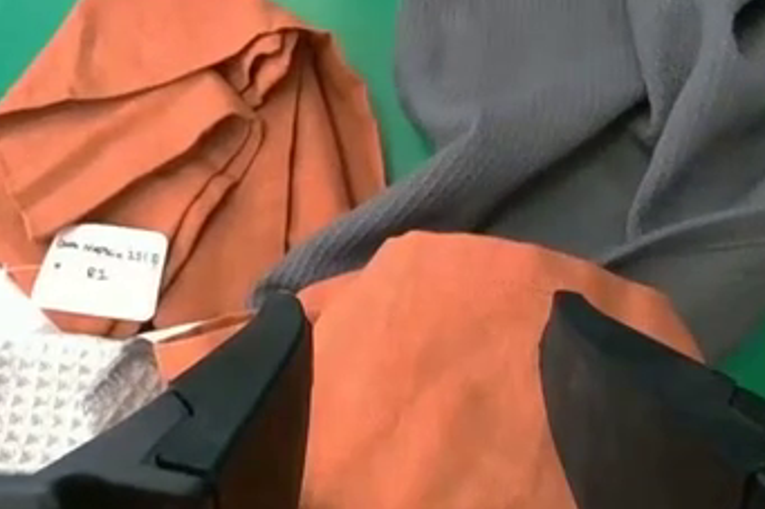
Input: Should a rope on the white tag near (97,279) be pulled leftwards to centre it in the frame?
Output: no
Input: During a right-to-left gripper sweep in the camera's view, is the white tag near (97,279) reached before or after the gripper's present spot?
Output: after
